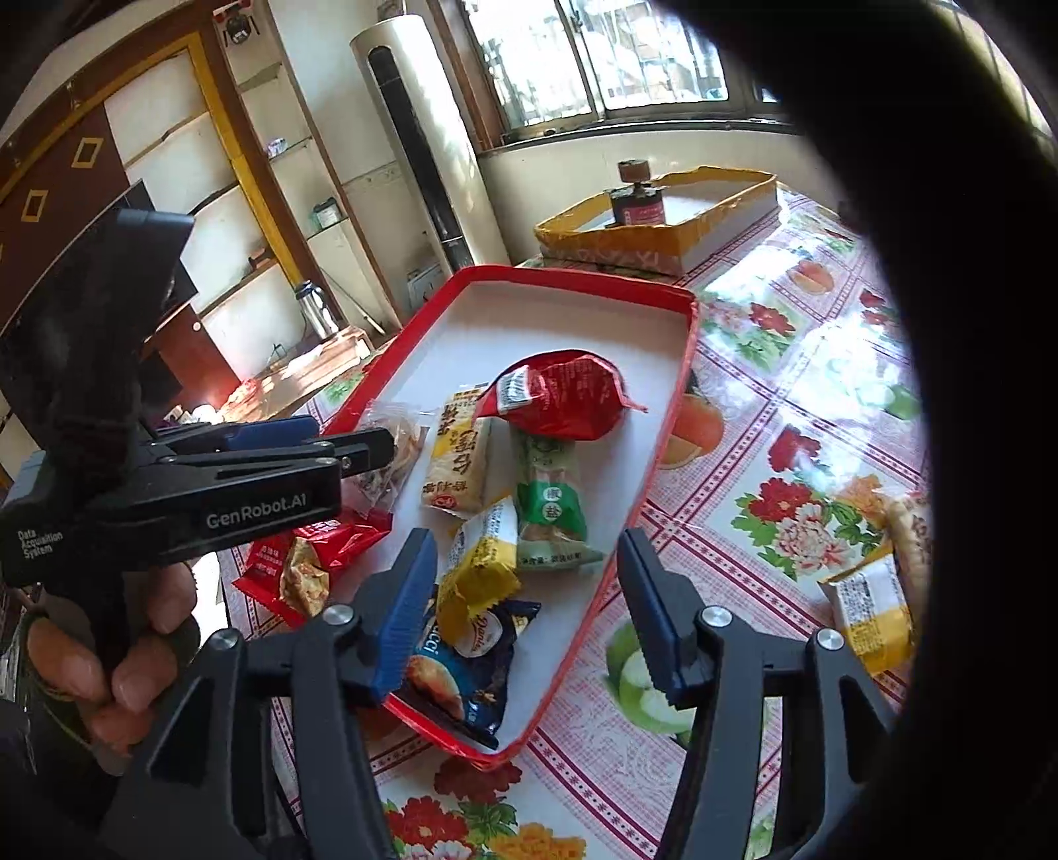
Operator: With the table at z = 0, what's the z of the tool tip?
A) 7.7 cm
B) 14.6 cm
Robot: A
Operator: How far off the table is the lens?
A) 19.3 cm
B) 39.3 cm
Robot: A
